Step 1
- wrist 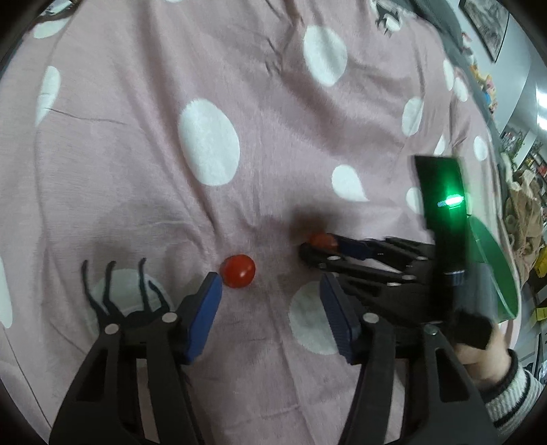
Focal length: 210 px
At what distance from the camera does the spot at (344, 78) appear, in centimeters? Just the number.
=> 18.9
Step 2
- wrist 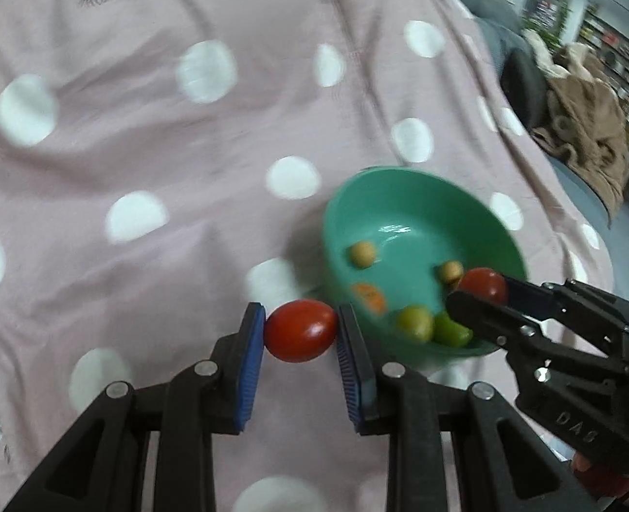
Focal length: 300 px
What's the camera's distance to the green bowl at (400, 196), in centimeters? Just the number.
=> 32.2
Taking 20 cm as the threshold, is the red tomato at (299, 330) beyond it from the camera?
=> Nope.
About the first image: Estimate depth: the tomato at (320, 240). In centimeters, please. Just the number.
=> 19.7
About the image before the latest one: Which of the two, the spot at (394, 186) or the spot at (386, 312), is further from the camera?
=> spot at (394, 186)
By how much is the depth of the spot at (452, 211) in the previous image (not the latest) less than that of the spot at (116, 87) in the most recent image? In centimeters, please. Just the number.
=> 13.2
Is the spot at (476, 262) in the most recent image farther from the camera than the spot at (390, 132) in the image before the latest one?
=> Yep.
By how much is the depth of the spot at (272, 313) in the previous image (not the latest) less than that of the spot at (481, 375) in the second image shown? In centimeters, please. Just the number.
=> 8.0
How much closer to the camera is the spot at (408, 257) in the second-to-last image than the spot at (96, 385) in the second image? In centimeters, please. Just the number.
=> 4.5
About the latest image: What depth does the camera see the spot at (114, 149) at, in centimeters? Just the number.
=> 23.8
